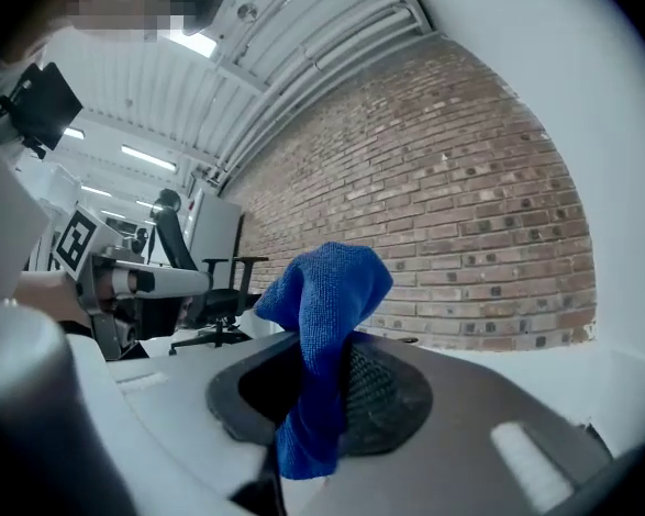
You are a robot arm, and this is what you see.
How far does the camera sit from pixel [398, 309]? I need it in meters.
~0.617 m
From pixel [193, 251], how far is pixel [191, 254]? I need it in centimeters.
~3.2 cm
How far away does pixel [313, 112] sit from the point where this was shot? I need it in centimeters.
~128.2 cm
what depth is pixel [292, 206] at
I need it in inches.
~47.8 in
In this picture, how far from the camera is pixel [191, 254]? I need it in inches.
~55.9 in
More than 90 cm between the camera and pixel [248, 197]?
yes
